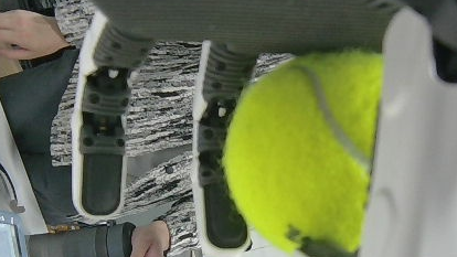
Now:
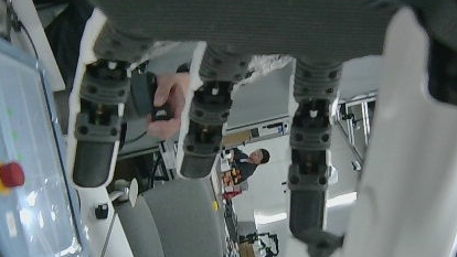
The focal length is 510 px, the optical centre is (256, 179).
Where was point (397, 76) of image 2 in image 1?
on the gripper
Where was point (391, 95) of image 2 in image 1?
on the gripper
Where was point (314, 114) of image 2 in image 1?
moved
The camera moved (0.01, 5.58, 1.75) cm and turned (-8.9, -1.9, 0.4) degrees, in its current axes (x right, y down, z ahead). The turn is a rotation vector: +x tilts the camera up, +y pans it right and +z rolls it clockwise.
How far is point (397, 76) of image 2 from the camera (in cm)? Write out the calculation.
Match in image 1: it moves with the camera, so can't triangulate
Depth by eye ≈ 7.5 cm
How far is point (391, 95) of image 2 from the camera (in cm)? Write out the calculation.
Match in image 1: it moves with the camera, so can't triangulate
Depth by eye ≈ 7.7 cm
